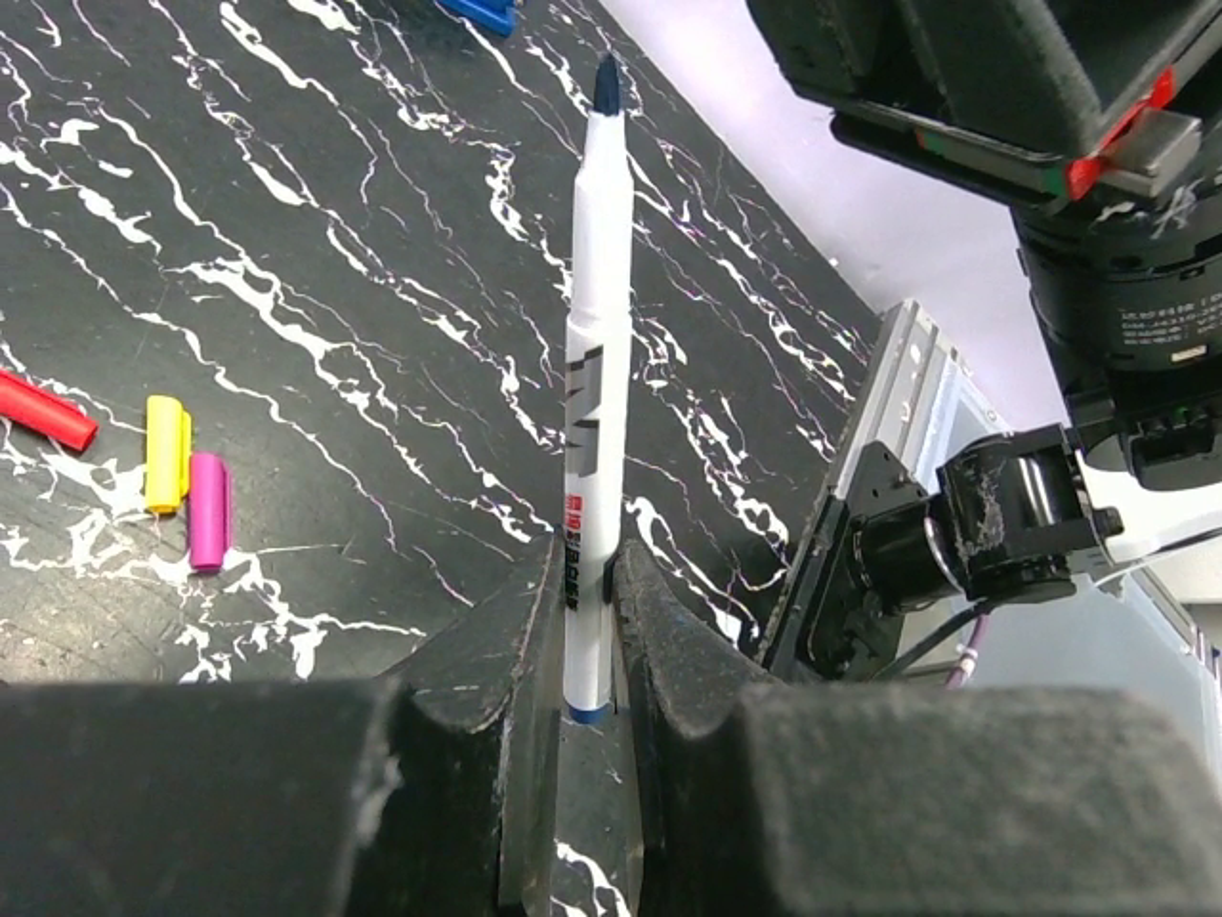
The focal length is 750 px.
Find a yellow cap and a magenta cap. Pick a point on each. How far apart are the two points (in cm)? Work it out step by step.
Yellow cap: pixel (165, 453), depth ~ 26.5 cm
Magenta cap: pixel (207, 509), depth ~ 26.6 cm
Offset in the image plane ~ 2.5 cm
Depth offset = 26.6 - 26.5 = 0.1 cm
Distance = sqrt(offset in the image plane**2 + depth offset**2) = sqrt(2.5**2 + 0.1**2) = 2.5 cm
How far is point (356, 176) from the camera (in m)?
0.371
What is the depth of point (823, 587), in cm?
44.9
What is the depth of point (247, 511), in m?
0.284
